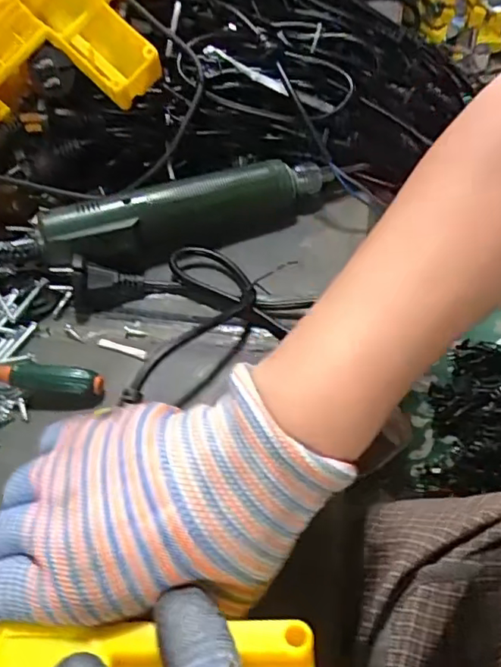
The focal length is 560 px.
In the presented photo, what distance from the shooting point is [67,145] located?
1.393 feet

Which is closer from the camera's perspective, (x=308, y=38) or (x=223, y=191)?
(x=223, y=191)

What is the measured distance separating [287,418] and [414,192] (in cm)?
11.2

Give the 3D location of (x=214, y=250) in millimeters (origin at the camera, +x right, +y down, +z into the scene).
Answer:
(-26, -59, 408)

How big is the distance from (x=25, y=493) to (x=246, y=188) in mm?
269

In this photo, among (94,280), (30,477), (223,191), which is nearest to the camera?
(30,477)

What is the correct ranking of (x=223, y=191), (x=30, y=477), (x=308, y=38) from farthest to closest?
(x=308, y=38), (x=223, y=191), (x=30, y=477)

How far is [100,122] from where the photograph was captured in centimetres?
42.5

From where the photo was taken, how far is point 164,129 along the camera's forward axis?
1.430ft

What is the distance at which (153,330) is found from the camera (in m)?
0.352

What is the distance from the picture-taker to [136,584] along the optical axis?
0.580 ft

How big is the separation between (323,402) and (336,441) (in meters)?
0.014

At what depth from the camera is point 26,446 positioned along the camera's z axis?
0.967 ft

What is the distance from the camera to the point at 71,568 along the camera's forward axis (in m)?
0.177

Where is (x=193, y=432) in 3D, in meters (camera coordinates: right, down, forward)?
(-0.020, 0.035, 0.198)

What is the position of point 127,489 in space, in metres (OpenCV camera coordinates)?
(-0.041, 0.053, 0.188)

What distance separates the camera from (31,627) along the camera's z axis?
0.589 feet

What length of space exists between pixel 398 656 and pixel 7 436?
269mm

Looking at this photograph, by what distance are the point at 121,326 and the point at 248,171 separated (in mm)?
149

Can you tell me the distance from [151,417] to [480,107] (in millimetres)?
187

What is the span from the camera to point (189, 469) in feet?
0.614

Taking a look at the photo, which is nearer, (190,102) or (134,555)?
(134,555)
